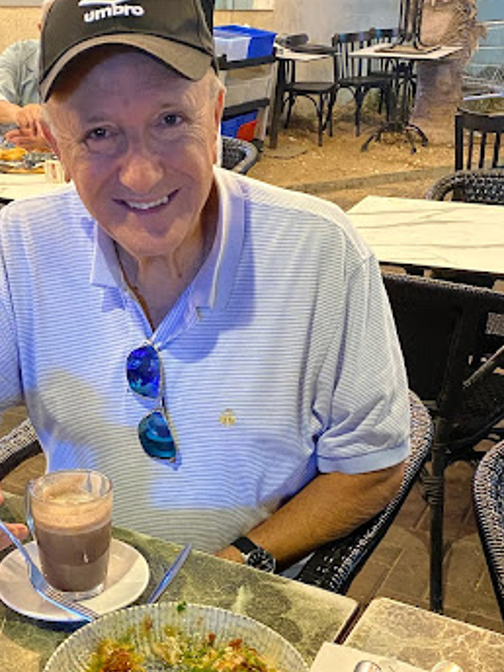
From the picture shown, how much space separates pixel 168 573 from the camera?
1249 mm

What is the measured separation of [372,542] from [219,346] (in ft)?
1.50

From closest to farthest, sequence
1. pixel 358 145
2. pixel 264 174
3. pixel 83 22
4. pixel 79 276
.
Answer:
1. pixel 83 22
2. pixel 79 276
3. pixel 264 174
4. pixel 358 145

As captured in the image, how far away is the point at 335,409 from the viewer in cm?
155

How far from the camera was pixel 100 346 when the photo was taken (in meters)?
1.55

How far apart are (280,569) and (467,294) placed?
3.95ft

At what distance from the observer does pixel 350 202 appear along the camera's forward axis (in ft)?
28.3

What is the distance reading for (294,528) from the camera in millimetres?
1533

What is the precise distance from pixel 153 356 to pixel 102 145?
359 millimetres

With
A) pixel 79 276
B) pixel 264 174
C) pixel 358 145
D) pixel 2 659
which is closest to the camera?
pixel 2 659

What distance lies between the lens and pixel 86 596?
1.18m

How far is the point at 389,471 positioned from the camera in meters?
1.57

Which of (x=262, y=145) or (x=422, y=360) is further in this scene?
(x=262, y=145)

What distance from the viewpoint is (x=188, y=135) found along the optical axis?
4.67 ft

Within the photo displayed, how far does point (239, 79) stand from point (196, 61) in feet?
28.7

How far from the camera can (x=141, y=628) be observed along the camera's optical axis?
3.59ft

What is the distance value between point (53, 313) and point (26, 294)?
0.22 ft

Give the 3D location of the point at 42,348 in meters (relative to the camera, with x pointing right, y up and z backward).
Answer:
(-0.39, -0.02, -1.59)

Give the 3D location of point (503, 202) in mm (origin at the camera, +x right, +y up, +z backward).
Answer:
(1110, 583, -4120)

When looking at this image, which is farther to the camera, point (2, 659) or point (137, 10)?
point (137, 10)

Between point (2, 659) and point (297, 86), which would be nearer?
point (2, 659)

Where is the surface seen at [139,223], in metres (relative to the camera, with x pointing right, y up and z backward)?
(-0.19, 0.18, -1.46)

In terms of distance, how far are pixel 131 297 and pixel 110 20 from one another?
462 millimetres
